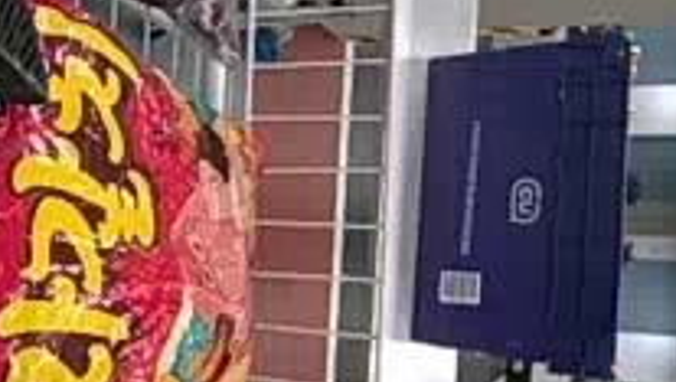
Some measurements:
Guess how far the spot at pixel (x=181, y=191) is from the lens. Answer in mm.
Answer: 235 millimeters
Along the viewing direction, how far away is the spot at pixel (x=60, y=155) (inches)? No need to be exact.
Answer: 7 inches
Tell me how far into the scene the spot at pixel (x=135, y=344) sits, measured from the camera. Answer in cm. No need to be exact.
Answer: 21 centimeters
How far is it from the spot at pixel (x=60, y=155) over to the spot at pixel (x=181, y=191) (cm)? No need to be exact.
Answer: 6 centimeters
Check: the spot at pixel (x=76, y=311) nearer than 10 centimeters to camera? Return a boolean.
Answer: false
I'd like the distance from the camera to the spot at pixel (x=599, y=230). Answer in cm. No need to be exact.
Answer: 110 centimeters
